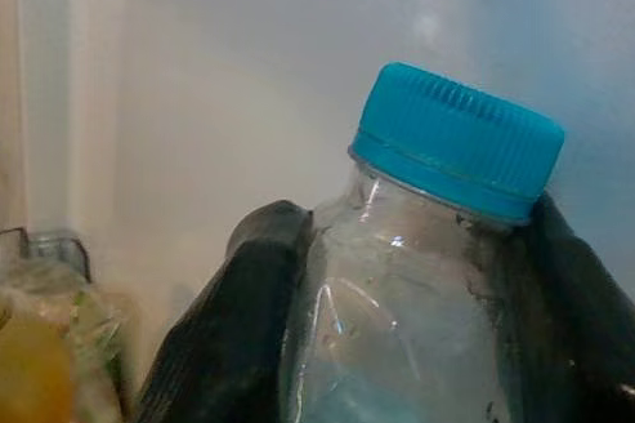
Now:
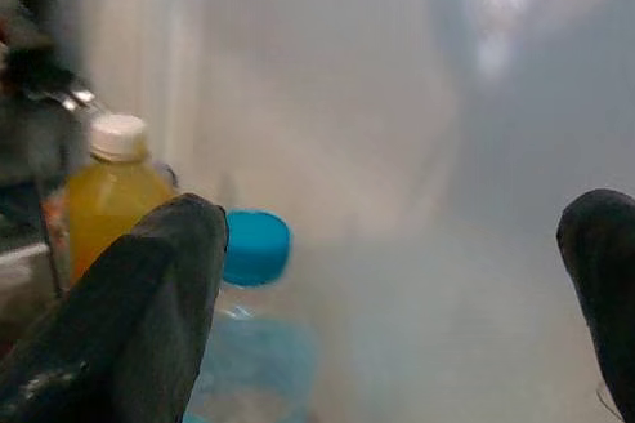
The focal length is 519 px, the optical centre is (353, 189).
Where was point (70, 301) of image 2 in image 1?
on the gripper
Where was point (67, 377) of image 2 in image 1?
on the gripper
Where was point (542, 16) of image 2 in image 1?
out of view
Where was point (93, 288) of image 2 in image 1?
on the gripper
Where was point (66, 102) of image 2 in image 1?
out of view
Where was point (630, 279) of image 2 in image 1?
on the gripper
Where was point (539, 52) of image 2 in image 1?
out of view
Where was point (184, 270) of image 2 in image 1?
on the gripper
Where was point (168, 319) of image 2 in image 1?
on the gripper
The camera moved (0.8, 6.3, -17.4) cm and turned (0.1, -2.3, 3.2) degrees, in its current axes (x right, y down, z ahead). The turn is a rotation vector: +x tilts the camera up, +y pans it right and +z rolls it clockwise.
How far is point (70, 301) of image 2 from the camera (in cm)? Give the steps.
Match in image 1: it moves with the camera, so can't triangulate
Estimated depth ≈ 6.2 cm
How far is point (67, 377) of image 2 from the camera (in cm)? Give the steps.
Match in image 1: it moves with the camera, so can't triangulate
Estimated depth ≈ 5.4 cm
